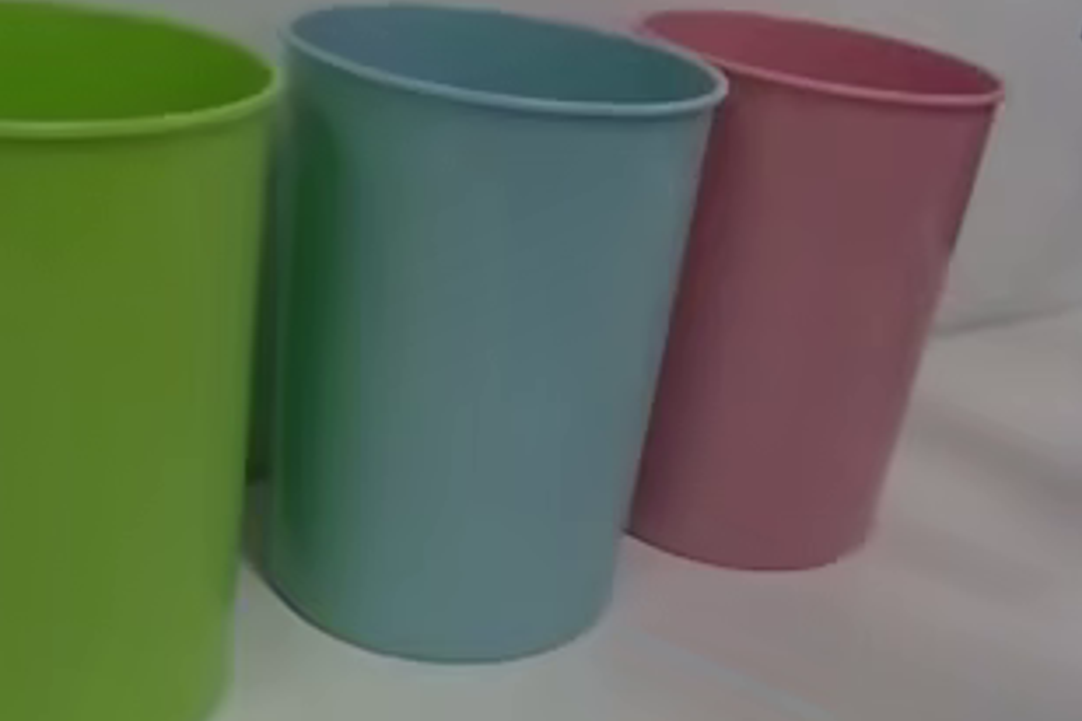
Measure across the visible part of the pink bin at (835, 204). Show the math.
True span ≈ 26.1 cm
Opposite edges: (808, 566), (823, 27)
Apparent span = √((823 - 808)² + (566 - 27)²) = 539 px
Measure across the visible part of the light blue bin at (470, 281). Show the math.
True span ≈ 27.0 cm
Opposite edges: (415, 657), (514, 17)
Apparent span = √((514 - 415)² + (657 - 17)²) = 648 px
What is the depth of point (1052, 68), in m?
0.923
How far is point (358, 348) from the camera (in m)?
0.490
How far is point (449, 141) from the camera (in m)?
0.444
